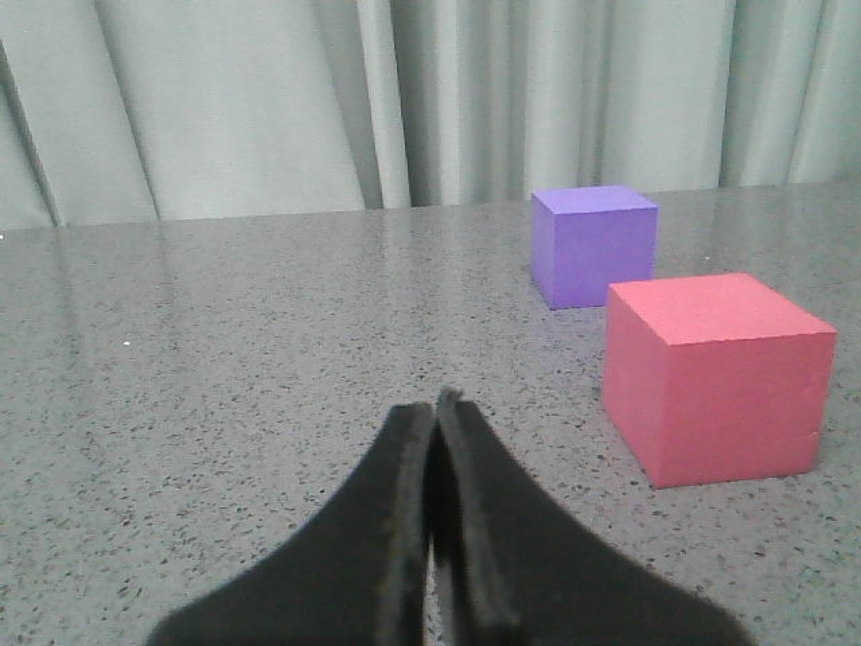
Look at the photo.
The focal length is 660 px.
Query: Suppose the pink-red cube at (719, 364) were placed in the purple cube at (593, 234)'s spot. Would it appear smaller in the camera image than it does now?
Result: yes
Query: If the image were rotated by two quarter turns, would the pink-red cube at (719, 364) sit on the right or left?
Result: left
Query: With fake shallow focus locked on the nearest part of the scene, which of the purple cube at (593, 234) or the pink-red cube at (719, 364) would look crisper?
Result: the pink-red cube
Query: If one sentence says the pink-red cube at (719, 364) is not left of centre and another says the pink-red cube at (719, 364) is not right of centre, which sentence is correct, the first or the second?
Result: the first
